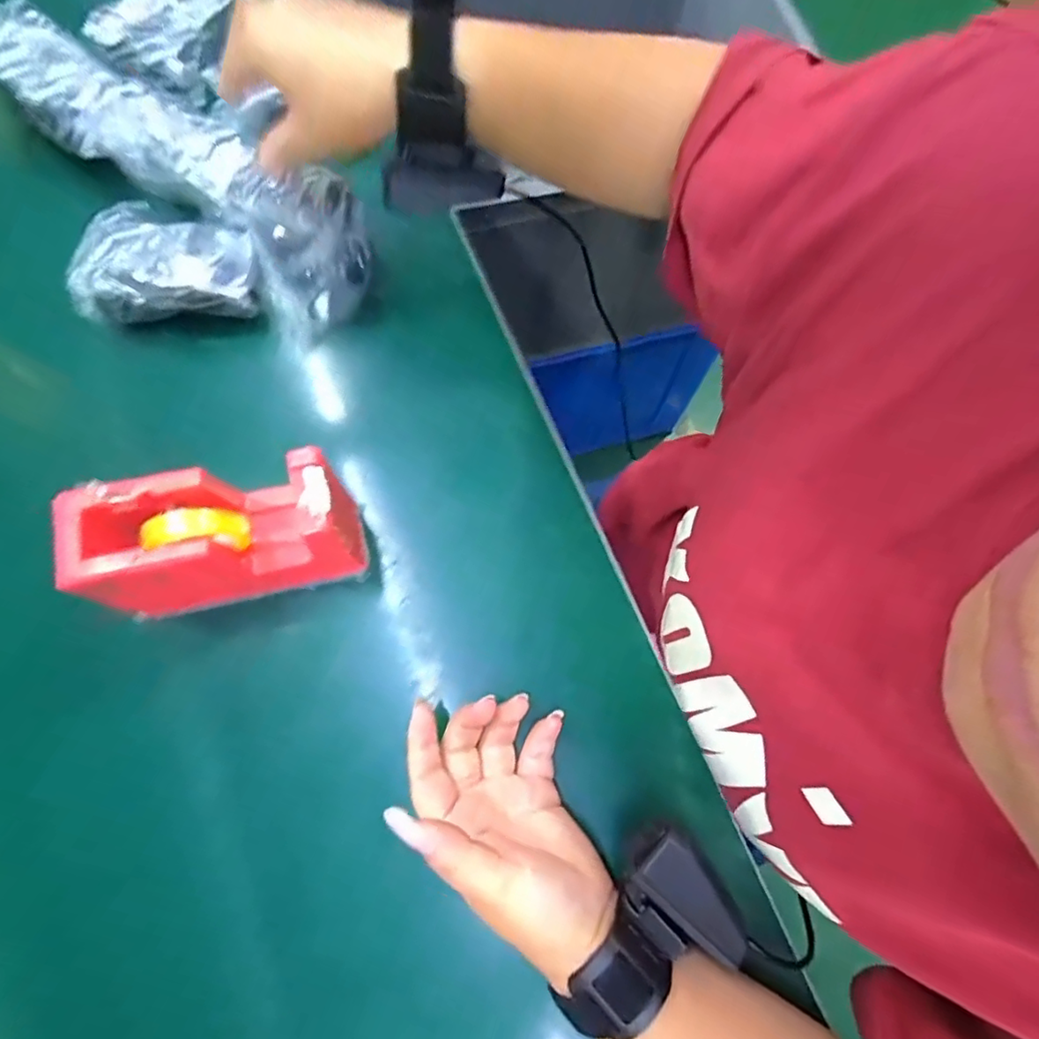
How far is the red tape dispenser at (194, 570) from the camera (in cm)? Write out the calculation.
Opposite edges: (52, 562), (357, 510)
True span ≈ 16.6 cm
Apparent span = √((357 - 52)² + (562 - 510)²) = 309 px
Focal length ≈ 580 px
Distance = focal length · true span / apparent span = 580 · 16.6 / 309 = 31.2 cm
